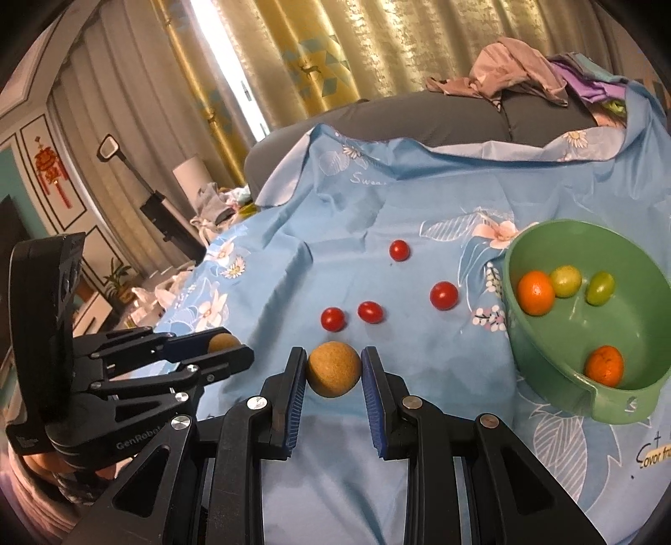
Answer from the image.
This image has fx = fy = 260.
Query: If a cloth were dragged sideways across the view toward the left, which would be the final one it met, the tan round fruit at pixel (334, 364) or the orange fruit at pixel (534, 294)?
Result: The tan round fruit.
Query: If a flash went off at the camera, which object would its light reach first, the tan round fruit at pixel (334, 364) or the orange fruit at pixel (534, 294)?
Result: The tan round fruit.
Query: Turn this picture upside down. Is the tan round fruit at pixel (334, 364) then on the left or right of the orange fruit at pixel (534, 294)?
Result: Right.
